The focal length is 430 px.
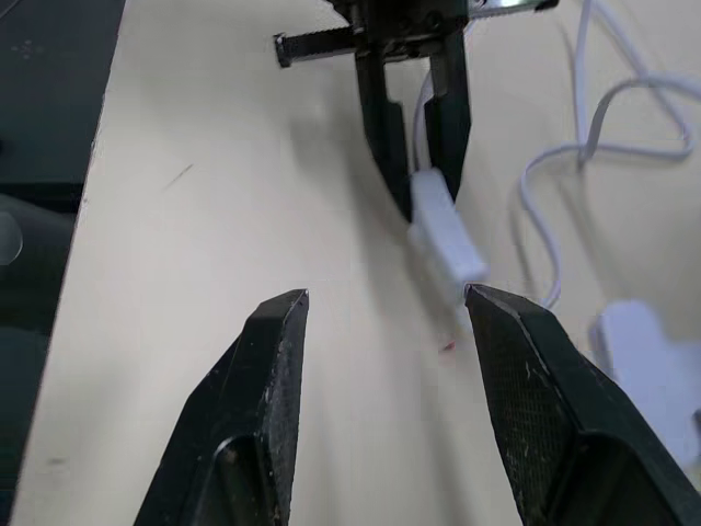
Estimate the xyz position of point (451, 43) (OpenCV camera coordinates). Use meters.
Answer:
(0.044, -0.089, 0.174)

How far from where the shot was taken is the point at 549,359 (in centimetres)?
6.8

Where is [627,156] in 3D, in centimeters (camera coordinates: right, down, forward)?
(17.5, -6.6, 26.5)

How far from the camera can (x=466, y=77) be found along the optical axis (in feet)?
0.571

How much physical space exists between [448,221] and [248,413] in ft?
0.402

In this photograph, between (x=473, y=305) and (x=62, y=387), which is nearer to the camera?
(x=473, y=305)

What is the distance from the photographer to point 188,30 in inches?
10.09

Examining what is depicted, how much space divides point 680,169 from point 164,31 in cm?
32.6

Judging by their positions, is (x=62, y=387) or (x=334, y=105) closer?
(x=62, y=387)

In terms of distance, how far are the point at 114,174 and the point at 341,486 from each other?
175mm

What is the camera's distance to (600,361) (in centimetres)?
20.4

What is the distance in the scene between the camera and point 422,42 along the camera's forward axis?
17.1cm

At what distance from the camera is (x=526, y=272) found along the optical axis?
0.720 ft

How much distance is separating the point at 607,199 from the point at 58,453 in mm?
293

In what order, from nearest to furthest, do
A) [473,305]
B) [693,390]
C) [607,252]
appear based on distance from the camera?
1. [473,305]
2. [693,390]
3. [607,252]

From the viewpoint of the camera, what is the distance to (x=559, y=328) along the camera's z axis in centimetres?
7.4

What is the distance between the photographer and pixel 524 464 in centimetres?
7.3

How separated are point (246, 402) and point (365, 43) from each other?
150 millimetres

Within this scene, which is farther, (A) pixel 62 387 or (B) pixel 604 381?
(A) pixel 62 387

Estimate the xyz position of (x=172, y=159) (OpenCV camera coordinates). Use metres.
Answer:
(-0.087, -0.052, 0.216)

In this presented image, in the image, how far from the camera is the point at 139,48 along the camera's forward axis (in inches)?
9.63

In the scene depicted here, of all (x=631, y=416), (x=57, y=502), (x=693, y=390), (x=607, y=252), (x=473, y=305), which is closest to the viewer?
(x=631, y=416)

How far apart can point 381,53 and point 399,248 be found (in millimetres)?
88
